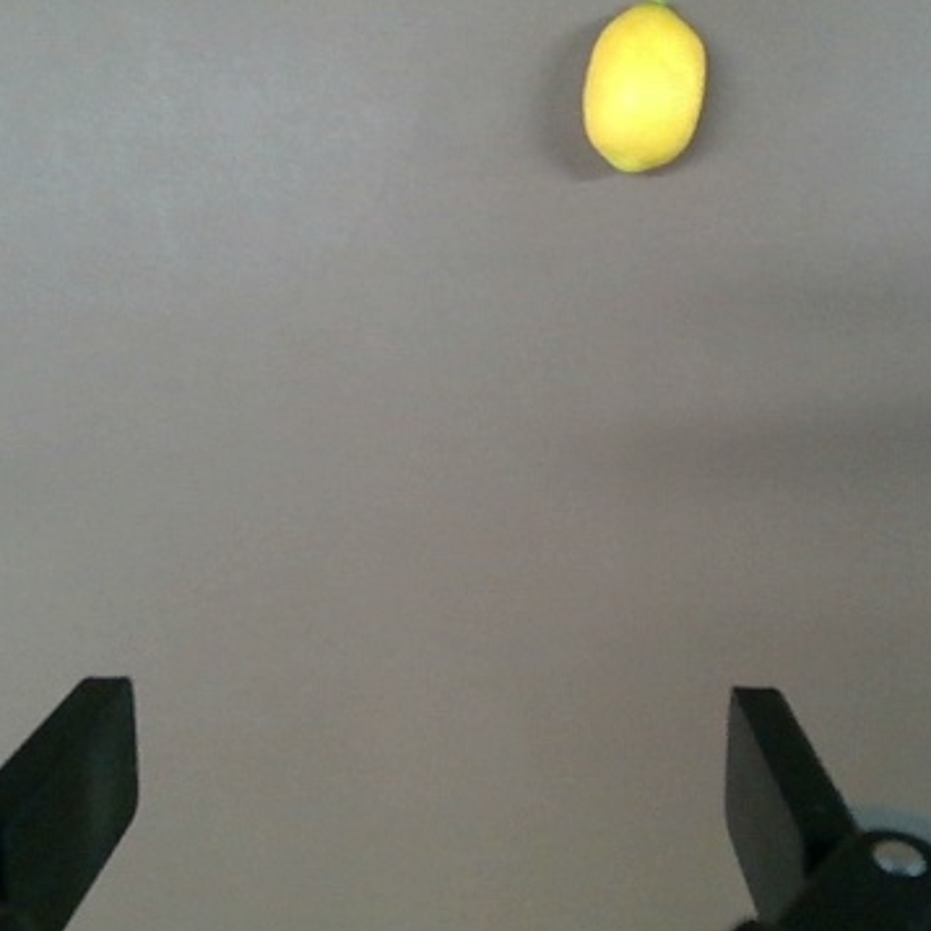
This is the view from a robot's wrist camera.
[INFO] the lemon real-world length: 0.086 m
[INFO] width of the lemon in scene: 0.060 m
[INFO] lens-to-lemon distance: 0.510 m
